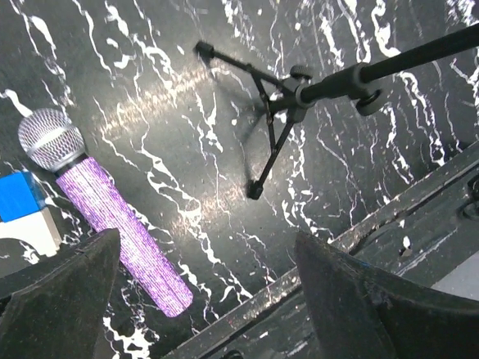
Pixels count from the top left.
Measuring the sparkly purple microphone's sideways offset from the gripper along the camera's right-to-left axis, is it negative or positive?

Positive.

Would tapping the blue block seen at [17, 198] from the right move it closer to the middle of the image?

No.

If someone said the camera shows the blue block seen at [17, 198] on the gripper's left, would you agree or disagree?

Agree.

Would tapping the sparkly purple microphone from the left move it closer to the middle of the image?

Yes.

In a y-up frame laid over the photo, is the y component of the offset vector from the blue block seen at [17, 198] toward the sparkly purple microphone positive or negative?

Positive.

